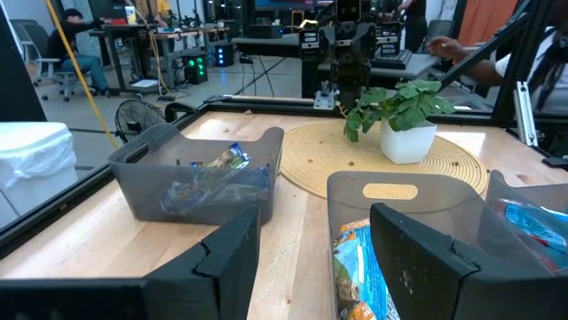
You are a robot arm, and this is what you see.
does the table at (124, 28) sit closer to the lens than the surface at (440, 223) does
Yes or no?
No
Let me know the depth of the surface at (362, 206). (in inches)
12.4 in
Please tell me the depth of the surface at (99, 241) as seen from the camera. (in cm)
32.4 cm
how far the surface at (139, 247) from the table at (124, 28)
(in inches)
164.9 in
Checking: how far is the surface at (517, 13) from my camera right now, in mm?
604 mm
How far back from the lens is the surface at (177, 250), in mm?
315 mm
